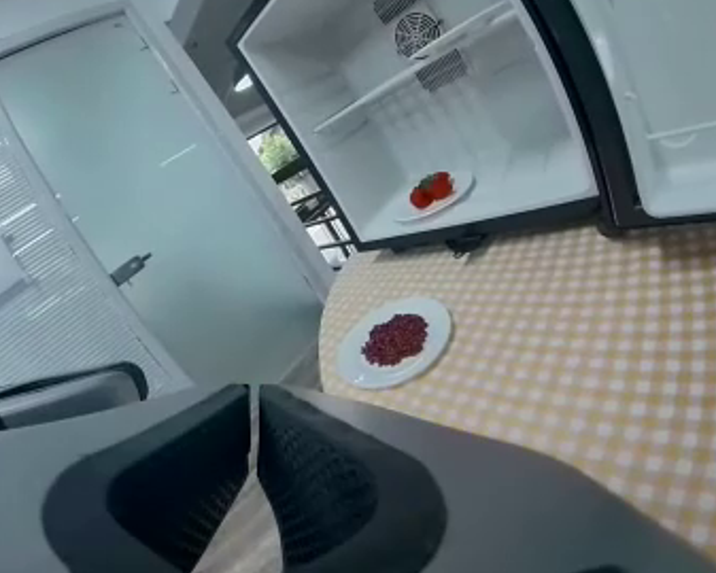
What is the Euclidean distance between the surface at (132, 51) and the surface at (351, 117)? 1671 mm
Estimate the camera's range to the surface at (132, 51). 1195 mm
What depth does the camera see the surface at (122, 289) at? 1244 mm
